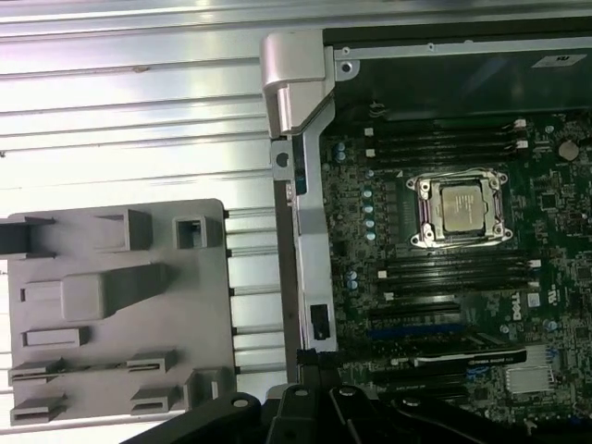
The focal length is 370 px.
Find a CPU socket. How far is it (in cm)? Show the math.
Pixel: (459, 203)
Opposite edges: (419, 212), (501, 205)
Size in the image = sqrt((501 - 419)**2 + (212 - 205)**2) = 82 px
Physical size ~ 8.2 cm
Depth = focal length * physical size / size in the image = 370 * 8.2 / 82 = 37.0 cm
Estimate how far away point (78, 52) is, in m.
0.379
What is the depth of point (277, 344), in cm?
37.1
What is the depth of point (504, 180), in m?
0.362
